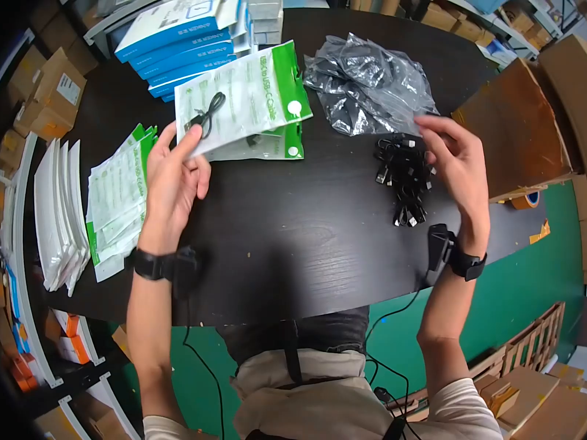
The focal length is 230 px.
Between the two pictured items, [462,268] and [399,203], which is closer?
[462,268]

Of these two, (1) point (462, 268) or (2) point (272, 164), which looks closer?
(1) point (462, 268)

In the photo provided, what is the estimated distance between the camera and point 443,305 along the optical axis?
0.880ft

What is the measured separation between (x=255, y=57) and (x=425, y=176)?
1.108ft

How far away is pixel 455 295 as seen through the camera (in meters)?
0.25

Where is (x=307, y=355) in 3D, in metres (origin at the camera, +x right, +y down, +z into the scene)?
(0.022, 0.265, 0.387)

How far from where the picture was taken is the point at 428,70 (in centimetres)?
184.6

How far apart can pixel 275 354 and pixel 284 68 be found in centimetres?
48.3

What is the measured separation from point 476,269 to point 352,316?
31.7cm

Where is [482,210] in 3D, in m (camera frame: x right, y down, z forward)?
(0.215, -0.010, 0.194)

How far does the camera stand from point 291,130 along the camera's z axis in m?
0.36

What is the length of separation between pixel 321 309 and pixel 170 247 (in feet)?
0.77

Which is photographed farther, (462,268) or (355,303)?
(355,303)

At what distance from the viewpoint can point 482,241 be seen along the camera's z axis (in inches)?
8.04

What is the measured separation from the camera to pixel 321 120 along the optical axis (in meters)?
0.37

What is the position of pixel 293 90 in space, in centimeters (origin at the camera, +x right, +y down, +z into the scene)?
(-0.3, -14.2, 22.1)

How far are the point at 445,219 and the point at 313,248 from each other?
0.836 feet

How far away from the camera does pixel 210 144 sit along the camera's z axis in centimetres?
24.9

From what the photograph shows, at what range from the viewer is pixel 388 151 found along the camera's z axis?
1.176ft

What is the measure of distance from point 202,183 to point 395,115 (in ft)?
1.09

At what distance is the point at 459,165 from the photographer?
194mm
